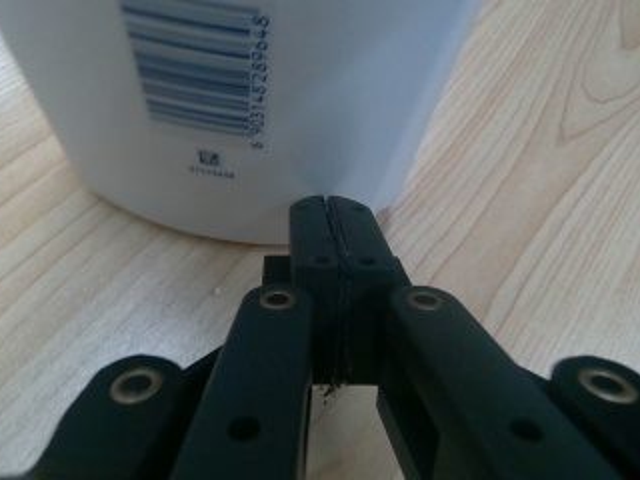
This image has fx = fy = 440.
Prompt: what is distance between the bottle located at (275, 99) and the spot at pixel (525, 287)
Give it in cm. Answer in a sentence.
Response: In the real scene, the bottle located at (275, 99) and the spot at pixel (525, 287) are separated by 9.8 cm, point to point.

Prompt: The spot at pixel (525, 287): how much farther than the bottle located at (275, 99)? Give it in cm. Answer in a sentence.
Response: With the bottle located at (275, 99) set to zero depth, the spot at pixel (525, 287) sits at 5.0 cm.

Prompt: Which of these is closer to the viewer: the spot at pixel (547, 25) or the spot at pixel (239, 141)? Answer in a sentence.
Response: Between the spot at pixel (239, 141) and the spot at pixel (547, 25), the nearer to the camera turns out to be the spot at pixel (239, 141).

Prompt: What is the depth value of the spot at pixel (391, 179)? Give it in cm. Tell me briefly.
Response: The spot at pixel (391, 179) sits 11.2 cm from the camera.

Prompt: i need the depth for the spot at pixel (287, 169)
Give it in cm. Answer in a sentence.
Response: The picture puts the spot at pixel (287, 169) at a depth of 9.7 cm.

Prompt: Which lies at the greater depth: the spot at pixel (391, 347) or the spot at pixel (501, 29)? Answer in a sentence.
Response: Of the two, the spot at pixel (391, 347) and the spot at pixel (501, 29), the farther is the spot at pixel (501, 29).

